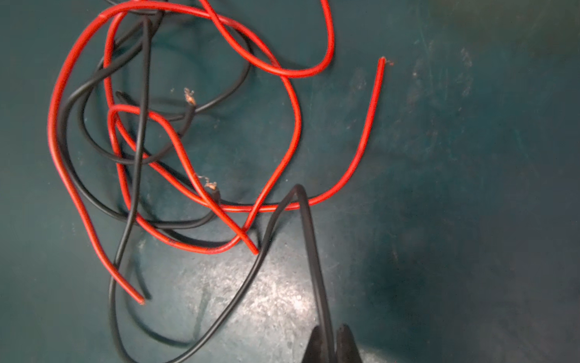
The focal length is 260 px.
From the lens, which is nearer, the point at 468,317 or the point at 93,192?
the point at 468,317

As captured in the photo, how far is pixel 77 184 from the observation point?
6.68 inches

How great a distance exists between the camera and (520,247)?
0.339 feet

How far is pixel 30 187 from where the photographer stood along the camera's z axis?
0.191 meters

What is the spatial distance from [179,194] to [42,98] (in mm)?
112

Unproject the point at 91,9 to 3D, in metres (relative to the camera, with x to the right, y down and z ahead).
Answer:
(-0.119, -0.098, 0.185)

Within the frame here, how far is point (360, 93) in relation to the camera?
0.429ft

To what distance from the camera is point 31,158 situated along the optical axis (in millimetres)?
192

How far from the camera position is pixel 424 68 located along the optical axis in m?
0.122

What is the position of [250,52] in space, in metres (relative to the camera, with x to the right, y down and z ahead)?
(-0.020, -0.066, 0.150)

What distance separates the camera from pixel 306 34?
0.464 ft

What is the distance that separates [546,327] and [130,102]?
0.242 metres

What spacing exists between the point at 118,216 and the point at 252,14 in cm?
13.2

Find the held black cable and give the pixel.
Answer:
(314,256)

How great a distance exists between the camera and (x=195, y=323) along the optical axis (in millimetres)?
152

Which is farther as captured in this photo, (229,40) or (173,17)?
(173,17)

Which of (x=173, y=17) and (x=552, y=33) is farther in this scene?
(x=173, y=17)

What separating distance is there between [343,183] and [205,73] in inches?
3.84
